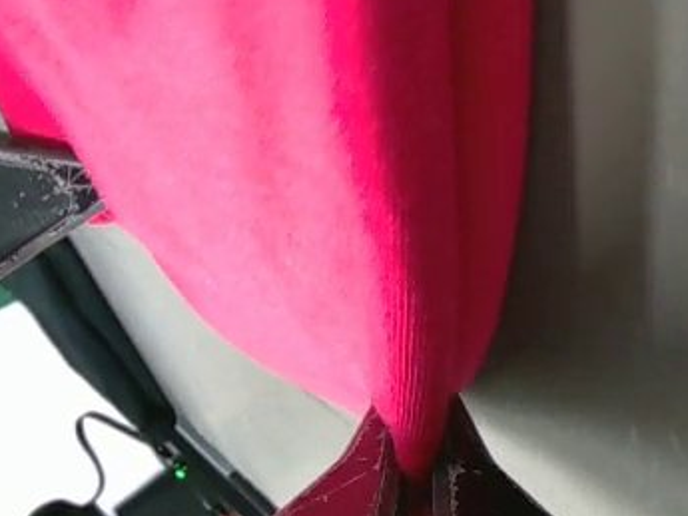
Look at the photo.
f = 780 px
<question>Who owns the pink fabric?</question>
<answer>The photo doesn't show who owns it, so I can't tell.</answer>
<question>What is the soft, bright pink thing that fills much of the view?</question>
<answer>It is a piece of pink fabric, possibly a garment or a towel.</answer>
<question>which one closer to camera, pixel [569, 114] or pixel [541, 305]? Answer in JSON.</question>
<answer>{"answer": "pixel [569, 114]"}</answer>
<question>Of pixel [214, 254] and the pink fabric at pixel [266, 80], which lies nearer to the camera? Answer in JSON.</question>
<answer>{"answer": "pink fabric at pixel [266, 80]"}</answer>
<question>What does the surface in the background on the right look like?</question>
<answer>It is a plain, greyish surface with a soft shadow falling across it.</answer>
